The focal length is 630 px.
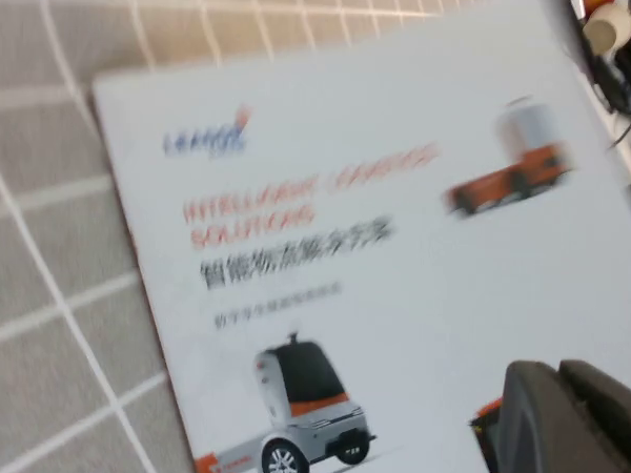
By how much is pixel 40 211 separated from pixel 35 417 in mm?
78

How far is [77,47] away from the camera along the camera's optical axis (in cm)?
28.7

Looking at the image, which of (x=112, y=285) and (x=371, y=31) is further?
(x=371, y=31)

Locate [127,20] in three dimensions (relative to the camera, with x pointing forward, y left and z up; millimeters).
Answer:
(316, 92, 107)

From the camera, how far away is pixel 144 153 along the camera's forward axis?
291mm

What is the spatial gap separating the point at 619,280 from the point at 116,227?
23.4cm

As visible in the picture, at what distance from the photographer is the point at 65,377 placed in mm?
230

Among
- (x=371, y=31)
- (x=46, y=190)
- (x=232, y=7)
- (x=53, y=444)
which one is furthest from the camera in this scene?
(x=371, y=31)

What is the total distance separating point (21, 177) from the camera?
0.246 m

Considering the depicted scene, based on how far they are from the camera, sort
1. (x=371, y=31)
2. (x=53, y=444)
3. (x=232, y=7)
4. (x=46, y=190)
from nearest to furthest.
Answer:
(x=53, y=444)
(x=46, y=190)
(x=232, y=7)
(x=371, y=31)

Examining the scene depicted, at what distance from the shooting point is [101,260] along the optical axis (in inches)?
10.17

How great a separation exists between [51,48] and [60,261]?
3.82 inches

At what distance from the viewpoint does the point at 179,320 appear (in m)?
0.270

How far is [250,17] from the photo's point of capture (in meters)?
0.390

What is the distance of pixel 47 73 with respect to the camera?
0.271 meters

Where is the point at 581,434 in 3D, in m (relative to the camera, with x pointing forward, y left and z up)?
(0.085, -0.035, -0.026)

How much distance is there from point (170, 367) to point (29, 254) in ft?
0.231

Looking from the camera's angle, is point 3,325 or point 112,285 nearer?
point 3,325

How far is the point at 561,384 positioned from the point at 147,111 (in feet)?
0.806

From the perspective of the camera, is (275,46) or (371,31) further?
(371,31)

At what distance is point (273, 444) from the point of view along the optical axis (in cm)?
27.3

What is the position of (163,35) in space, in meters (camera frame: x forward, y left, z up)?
(0.333, 0.079, 0.105)

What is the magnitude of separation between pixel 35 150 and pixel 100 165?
0.028m
